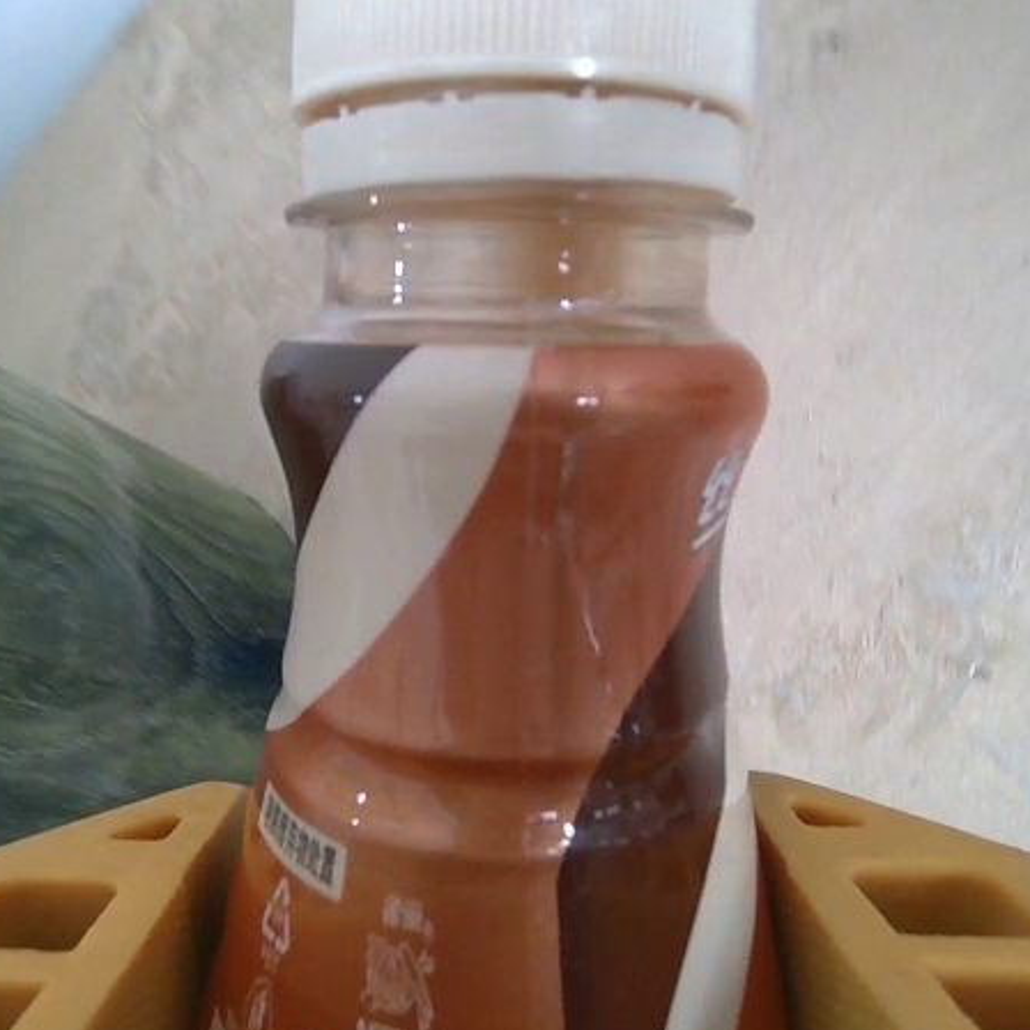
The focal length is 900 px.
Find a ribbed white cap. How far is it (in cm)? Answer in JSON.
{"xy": [525, 35], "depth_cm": 6.0}
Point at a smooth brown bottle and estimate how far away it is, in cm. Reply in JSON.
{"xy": [520, 633], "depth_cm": 6.1}
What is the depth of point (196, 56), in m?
0.440
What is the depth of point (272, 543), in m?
0.307
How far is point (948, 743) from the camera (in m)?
0.247
